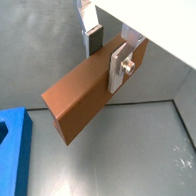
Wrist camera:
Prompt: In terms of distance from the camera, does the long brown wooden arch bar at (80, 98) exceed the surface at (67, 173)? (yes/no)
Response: No.

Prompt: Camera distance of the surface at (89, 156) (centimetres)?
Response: 27.0

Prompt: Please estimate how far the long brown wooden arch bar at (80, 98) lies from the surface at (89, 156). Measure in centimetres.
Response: 18.0

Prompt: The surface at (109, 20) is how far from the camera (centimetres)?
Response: 29.7

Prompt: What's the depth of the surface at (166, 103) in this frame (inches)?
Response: 14.0

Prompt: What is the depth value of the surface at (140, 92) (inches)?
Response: 13.2

